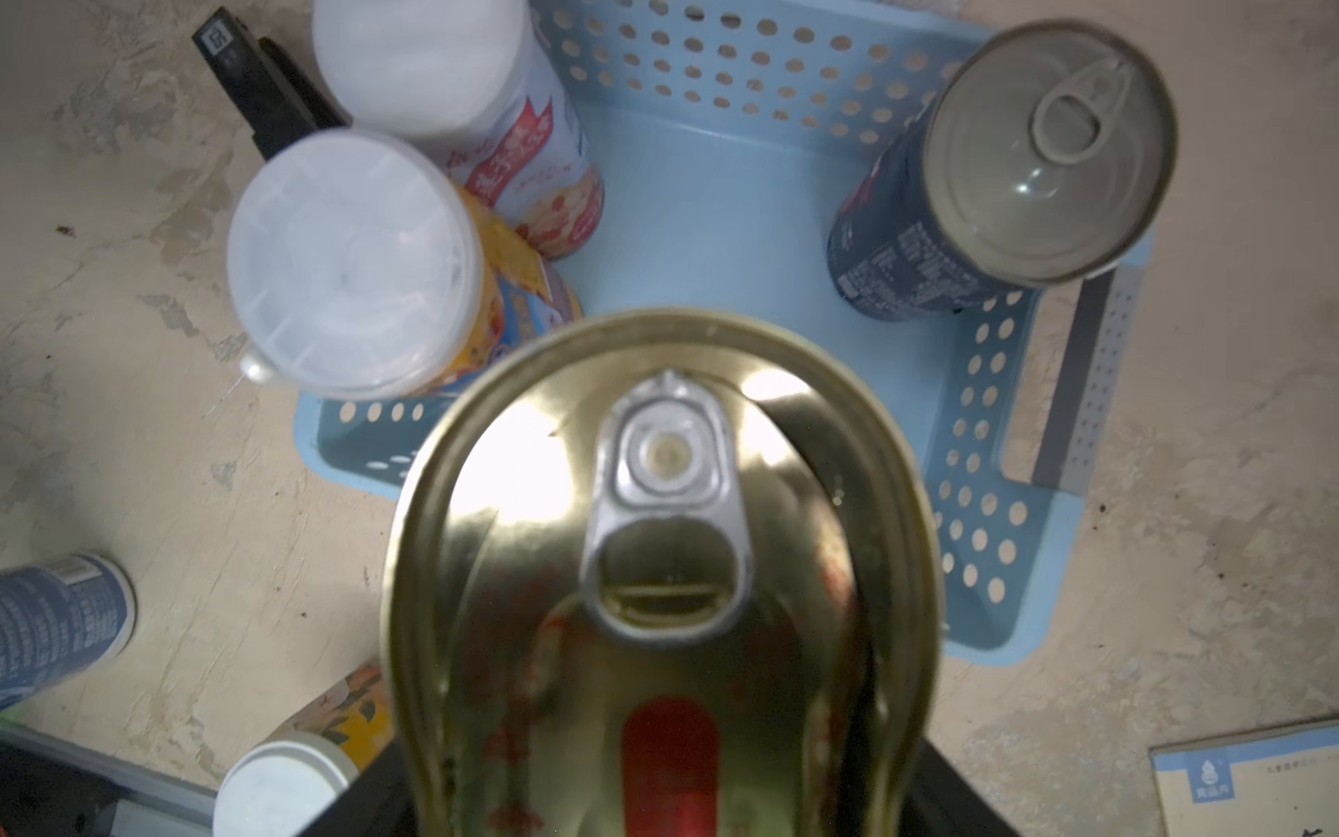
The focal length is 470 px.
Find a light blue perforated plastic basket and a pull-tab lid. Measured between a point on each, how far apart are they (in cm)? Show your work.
Light blue perforated plastic basket: pixel (741, 102), depth ≈ 23.5 cm
Pull-tab lid: pixel (1053, 132), depth ≈ 14.8 cm
Offset in the image plane ≈ 10.4 cm
Depth offset = 23.5 − 14.8 = 8.7 cm
Straight-line distance = √(offset in the image plane² + depth offset²) = √(10.4² + 8.7²) = 13.6 cm
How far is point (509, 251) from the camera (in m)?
0.176
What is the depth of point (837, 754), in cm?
7.0
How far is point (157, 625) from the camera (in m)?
0.290
